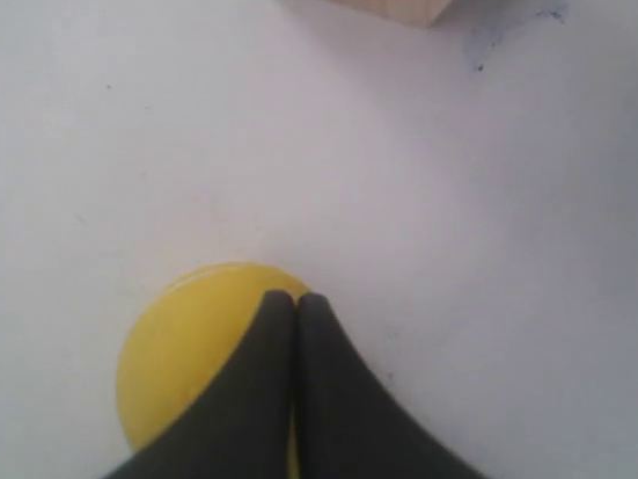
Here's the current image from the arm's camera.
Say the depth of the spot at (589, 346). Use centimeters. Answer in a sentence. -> From where the picture was taken, the spot at (589, 346) is about 18.2 centimeters away.
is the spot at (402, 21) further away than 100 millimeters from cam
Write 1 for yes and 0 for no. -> 1
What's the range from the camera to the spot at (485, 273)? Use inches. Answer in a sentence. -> The spot at (485, 273) has a depth from the camera of 7.0 inches.
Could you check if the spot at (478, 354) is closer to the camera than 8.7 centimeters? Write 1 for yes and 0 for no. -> 0
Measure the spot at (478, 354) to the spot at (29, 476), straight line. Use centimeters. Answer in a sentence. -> Taking depth into account, the spot at (478, 354) and the spot at (29, 476) are 13.4 centimeters apart.
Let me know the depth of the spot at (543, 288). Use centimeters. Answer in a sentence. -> From the lens, the spot at (543, 288) is about 18.0 centimeters away.
